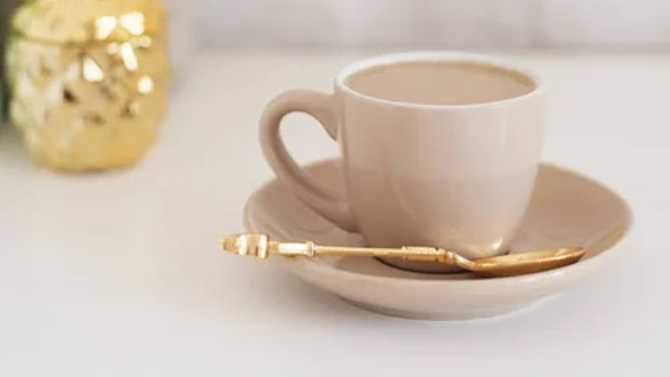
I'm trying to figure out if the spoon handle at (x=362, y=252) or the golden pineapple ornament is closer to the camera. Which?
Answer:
Closer: the spoon handle
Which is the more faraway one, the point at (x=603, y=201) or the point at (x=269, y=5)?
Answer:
The point at (x=269, y=5) is farther.
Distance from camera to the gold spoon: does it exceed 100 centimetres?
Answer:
No
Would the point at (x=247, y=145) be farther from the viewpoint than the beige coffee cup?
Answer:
Yes
